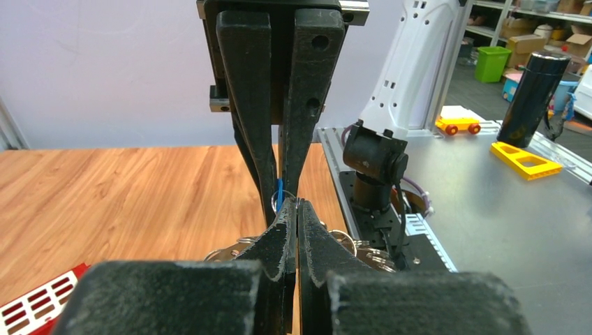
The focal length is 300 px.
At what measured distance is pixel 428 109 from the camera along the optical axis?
0.757 meters

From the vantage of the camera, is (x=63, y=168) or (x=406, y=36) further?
(x=63, y=168)

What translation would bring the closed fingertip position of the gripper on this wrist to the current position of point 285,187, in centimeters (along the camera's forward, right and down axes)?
(2.0, -0.7, -0.8)

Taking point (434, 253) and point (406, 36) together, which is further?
point (434, 253)

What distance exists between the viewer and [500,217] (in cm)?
51.1

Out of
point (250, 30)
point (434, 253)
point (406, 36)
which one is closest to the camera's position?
point (250, 30)

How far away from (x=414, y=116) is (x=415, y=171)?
205 mm

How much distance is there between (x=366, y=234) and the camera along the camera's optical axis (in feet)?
1.515

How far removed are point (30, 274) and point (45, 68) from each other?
1.539ft

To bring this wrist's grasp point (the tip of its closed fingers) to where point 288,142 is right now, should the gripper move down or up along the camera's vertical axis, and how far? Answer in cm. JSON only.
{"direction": "up", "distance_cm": 3.2}

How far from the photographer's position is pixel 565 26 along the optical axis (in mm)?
3427

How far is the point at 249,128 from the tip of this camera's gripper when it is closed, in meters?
0.047

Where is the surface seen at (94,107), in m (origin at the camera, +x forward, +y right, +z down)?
(0.693, -0.480, -0.147)

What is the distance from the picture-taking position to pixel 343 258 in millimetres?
80

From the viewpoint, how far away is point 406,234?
464 millimetres

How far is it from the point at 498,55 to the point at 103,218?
420.0cm

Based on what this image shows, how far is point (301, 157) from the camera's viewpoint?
0.546ft

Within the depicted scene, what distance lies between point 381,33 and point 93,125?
70.8 centimetres

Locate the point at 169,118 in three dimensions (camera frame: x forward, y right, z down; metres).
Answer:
(0.728, -0.318, -0.124)

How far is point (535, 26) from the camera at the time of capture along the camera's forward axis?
3662 mm

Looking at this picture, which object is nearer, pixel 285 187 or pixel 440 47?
pixel 285 187

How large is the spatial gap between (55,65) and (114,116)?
0.483 ft

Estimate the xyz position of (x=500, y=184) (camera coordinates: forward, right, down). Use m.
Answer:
(0.590, 0.392, 0.028)

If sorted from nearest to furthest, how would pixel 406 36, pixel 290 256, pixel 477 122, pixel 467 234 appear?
pixel 290 256
pixel 406 36
pixel 467 234
pixel 477 122

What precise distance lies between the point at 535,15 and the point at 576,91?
125.3 centimetres

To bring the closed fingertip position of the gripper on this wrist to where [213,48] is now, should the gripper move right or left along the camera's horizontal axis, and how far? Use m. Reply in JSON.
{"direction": "left", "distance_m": 0.042}

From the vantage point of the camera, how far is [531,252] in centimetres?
44.4
